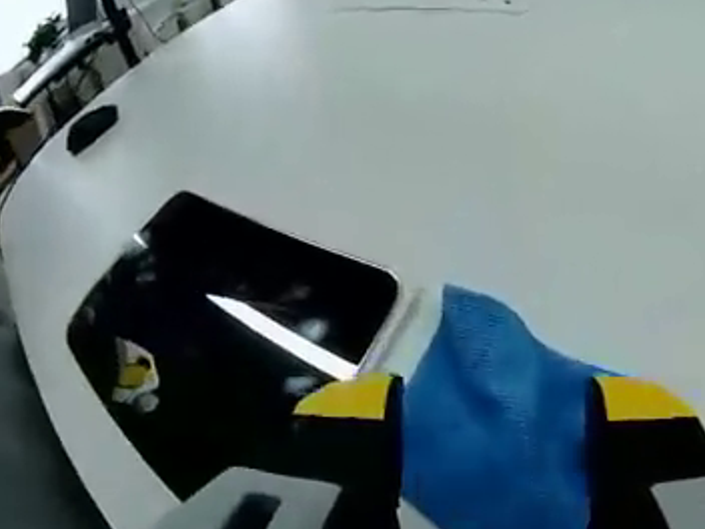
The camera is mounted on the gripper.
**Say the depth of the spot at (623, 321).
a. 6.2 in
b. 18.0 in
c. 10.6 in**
a

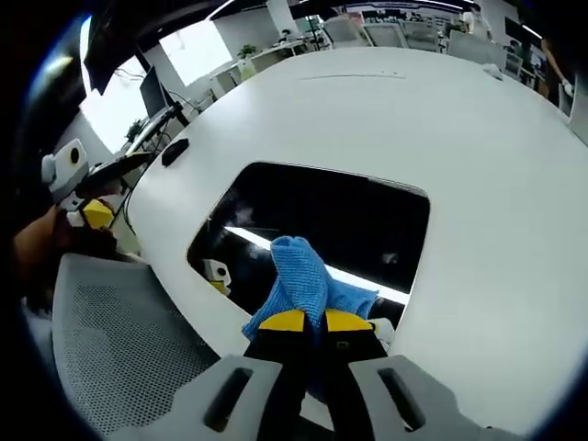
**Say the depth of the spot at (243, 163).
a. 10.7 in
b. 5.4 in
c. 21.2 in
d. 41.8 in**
a

